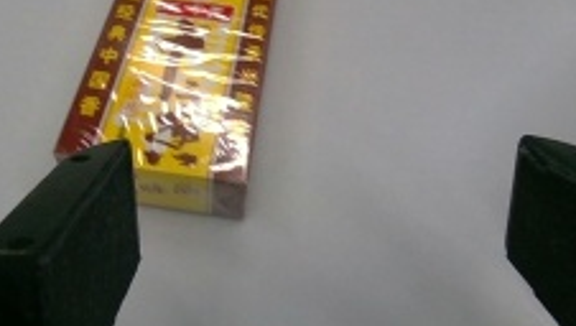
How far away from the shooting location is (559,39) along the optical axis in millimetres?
254

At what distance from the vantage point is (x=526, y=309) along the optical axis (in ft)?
0.600

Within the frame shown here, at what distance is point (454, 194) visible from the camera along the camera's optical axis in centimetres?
20.2

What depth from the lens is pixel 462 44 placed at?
0.244 metres

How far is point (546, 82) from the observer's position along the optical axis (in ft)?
0.781

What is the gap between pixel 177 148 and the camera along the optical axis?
16.8 centimetres

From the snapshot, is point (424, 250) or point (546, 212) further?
point (424, 250)

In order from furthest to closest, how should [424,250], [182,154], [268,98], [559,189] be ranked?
[268,98]
[424,250]
[182,154]
[559,189]

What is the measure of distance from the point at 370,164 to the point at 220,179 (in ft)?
0.209

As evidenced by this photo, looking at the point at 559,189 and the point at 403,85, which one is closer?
the point at 559,189

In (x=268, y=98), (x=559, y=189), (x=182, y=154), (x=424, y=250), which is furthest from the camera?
(x=268, y=98)

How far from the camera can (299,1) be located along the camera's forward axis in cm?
24.4

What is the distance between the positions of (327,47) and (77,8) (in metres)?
0.106

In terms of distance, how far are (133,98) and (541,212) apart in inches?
5.02

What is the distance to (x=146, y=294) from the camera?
0.555 ft

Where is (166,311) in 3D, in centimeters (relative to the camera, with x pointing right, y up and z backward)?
(-3.6, -4.4, -16.7)

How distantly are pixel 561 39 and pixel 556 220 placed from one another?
197 mm

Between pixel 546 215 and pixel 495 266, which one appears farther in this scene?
pixel 495 266

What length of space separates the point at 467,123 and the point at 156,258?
0.424 ft

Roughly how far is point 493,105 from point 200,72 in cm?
12.1

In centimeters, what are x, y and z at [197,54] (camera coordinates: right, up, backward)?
(-3.1, 3.7, -18.8)

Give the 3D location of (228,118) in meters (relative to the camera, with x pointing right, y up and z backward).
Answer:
(-0.019, 0.014, -0.176)

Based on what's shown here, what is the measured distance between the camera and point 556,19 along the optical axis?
262 mm
